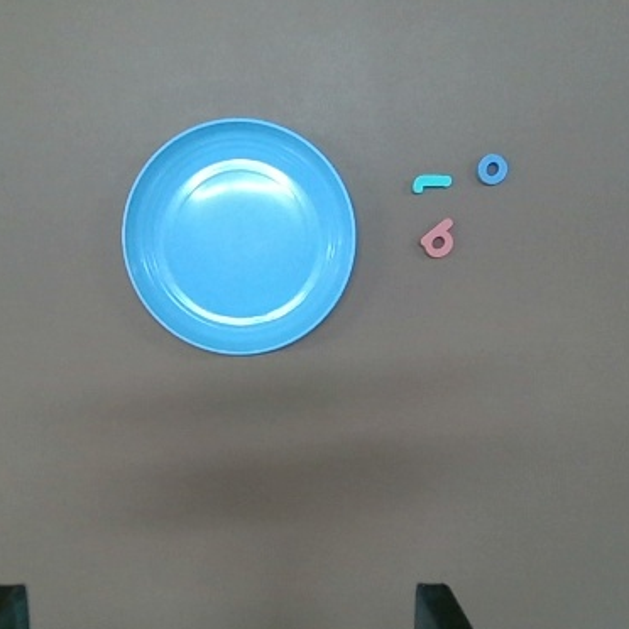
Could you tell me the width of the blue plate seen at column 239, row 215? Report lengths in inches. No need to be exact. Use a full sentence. The real-world width of the blue plate seen at column 239, row 215 is close to 8 inches.
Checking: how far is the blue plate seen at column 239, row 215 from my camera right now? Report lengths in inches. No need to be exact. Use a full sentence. From where the picture was taken, the blue plate seen at column 239, row 215 is about 22 inches away.
